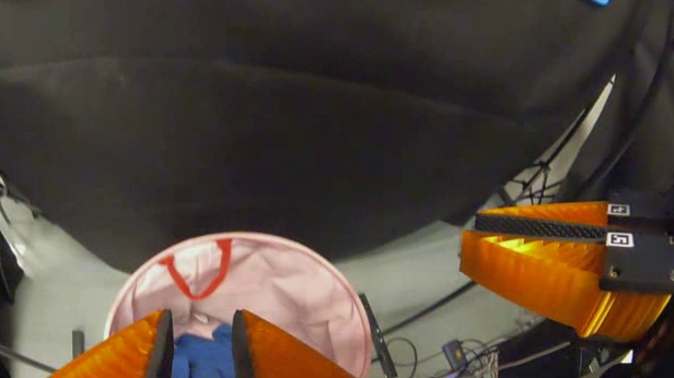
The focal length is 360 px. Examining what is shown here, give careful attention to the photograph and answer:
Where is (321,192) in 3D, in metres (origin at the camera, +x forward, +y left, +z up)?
(0.701, 0.031, -0.009)

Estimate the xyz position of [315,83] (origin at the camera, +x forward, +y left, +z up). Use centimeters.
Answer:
(55.4, 2.8, 19.5)

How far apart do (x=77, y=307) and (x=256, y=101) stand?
2.084ft

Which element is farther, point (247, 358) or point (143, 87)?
point (143, 87)

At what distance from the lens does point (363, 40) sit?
1.733 ft

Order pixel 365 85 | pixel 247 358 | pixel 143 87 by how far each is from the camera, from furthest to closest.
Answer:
pixel 365 85, pixel 143 87, pixel 247 358

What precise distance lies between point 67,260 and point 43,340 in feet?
0.771

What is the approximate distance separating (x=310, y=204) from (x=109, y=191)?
388 mm

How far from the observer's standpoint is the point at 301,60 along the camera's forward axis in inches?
20.53

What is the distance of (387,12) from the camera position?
0.499 meters

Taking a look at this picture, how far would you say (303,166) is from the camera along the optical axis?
0.650 m

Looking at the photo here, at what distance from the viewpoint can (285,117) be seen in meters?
0.570

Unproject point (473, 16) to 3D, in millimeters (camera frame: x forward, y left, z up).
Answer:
(545, -285, 335)

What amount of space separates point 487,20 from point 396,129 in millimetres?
307

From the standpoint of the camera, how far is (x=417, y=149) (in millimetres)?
685

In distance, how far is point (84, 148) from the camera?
1.423 feet

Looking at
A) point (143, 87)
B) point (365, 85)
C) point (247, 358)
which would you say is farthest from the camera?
point (365, 85)

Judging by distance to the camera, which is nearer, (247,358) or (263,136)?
(247,358)

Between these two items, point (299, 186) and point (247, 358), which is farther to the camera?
point (299, 186)

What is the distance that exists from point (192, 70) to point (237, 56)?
74 mm

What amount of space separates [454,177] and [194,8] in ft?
2.051

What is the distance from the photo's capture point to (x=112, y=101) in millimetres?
418

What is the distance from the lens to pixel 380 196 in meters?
0.738
